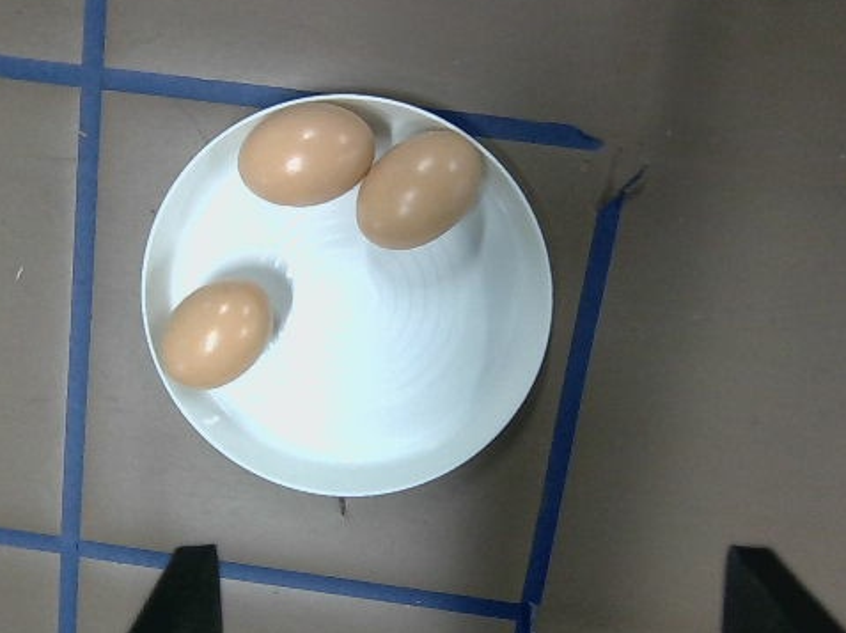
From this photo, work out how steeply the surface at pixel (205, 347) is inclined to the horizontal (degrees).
7
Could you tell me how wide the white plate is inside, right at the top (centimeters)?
17.5
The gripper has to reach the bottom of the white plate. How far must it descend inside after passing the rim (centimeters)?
1.3
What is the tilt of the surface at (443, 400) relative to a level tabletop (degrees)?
6
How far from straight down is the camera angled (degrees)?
15
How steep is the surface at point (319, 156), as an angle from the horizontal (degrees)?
11
